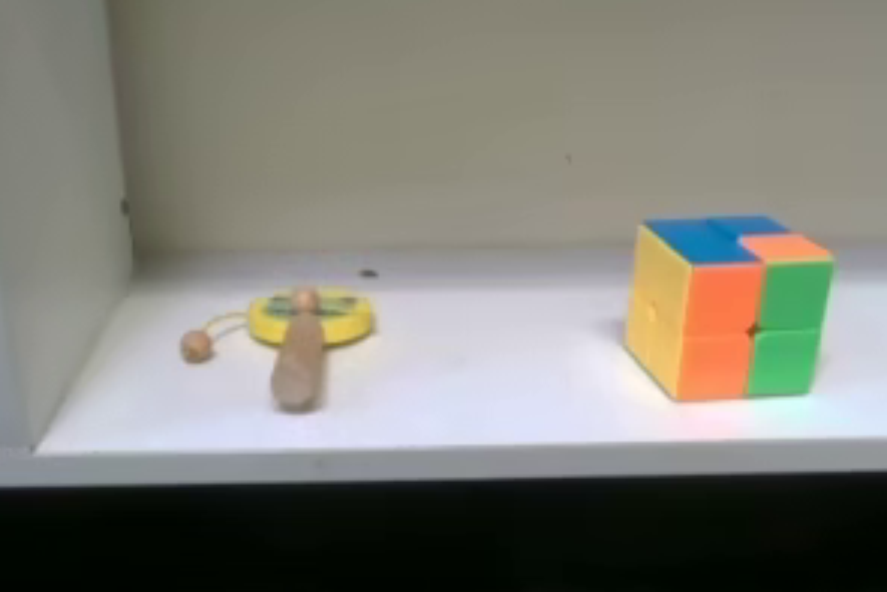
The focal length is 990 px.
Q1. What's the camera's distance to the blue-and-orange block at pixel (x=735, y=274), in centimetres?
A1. about 31.6 centimetres

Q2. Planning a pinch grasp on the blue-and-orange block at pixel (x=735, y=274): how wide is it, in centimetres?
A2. about 6.6 centimetres

